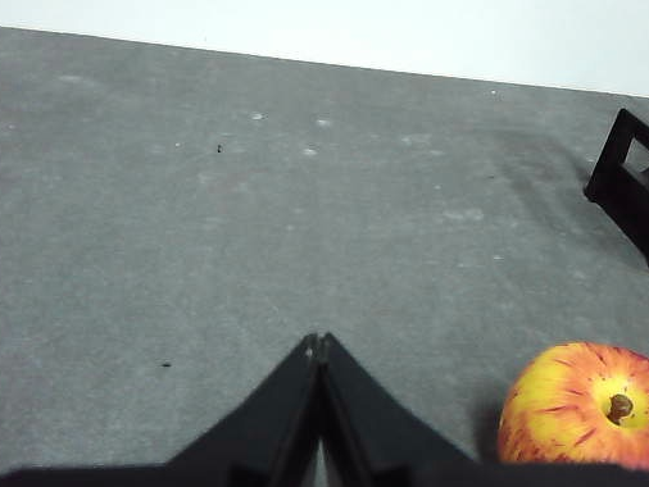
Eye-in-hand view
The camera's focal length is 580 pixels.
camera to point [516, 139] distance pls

587 millimeters

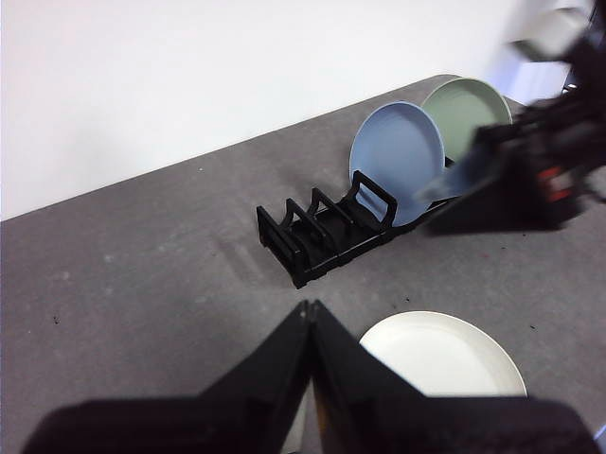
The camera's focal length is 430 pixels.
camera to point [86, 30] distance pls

656 millimeters

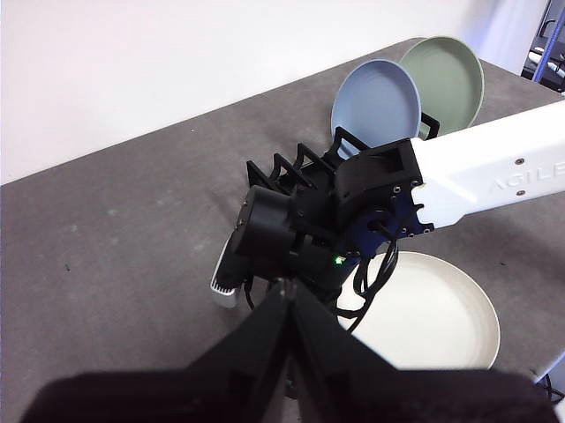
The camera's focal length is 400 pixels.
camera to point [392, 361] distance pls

490 millimeters

